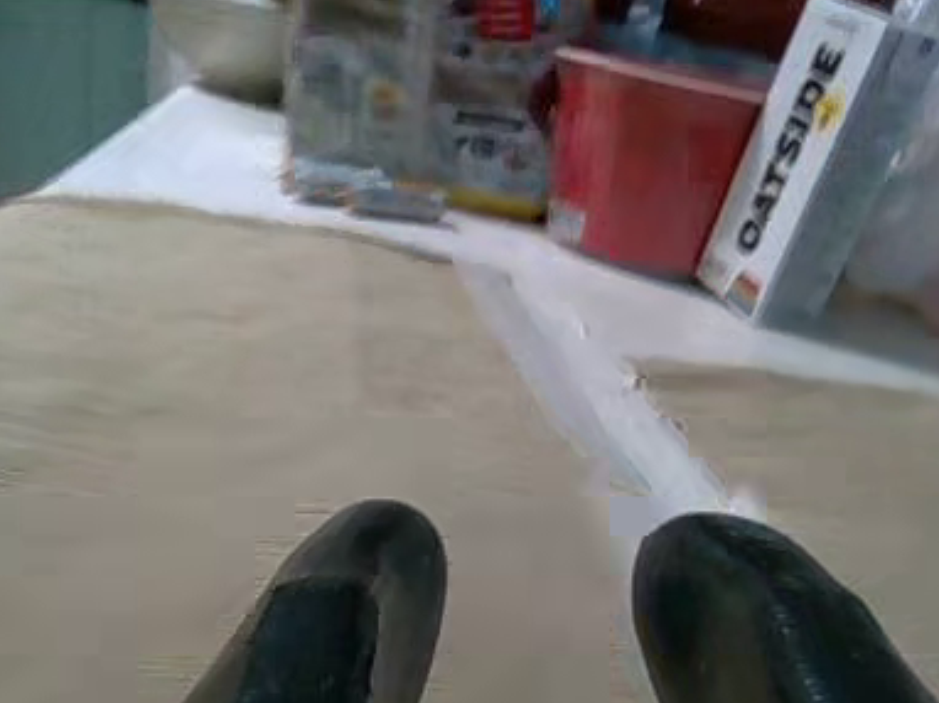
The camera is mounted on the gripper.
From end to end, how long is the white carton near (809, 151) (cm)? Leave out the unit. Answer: 11.9
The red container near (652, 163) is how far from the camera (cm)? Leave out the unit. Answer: 41.4
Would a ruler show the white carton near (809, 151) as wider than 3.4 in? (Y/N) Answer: N
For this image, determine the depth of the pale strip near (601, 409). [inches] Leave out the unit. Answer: 10.8
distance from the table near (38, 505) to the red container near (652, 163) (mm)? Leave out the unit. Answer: 313
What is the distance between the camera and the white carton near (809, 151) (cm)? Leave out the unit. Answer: 37.3
